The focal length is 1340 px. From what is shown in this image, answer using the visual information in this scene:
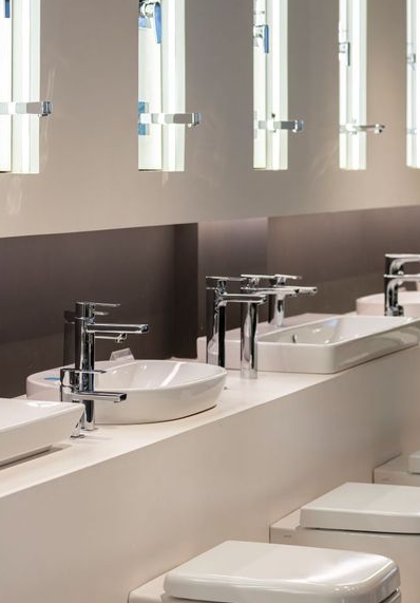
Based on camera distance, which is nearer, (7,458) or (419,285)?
(7,458)

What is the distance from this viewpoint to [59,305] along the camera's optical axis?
3.03 meters

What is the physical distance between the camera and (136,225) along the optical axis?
9.93ft

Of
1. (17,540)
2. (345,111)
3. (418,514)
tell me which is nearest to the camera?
(17,540)

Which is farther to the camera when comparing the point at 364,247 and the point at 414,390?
the point at 364,247

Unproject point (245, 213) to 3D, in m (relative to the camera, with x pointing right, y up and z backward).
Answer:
(0.09, 0.23, -3.50)

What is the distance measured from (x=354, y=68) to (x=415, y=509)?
1.84 meters

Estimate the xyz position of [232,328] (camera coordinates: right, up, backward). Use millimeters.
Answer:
(63, -76, -3744)

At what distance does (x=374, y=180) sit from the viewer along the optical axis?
4356mm

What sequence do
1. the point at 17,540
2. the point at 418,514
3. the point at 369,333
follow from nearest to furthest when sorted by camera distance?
the point at 17,540, the point at 418,514, the point at 369,333

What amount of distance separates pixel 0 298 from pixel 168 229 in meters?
0.75

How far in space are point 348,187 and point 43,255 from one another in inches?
57.9

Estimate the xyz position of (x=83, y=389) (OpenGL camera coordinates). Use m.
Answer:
(-0.24, -0.17, -2.57)

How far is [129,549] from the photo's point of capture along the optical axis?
7.91ft

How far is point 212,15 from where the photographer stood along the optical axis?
3296 mm

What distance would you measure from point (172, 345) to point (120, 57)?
87cm

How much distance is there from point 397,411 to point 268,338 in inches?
17.6

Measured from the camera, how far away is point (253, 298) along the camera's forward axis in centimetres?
313

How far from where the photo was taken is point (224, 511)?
2719 millimetres

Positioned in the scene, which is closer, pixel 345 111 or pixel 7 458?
pixel 7 458

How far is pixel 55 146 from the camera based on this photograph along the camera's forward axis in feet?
8.91

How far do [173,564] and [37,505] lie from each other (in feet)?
1.63

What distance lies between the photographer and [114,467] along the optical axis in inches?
92.0
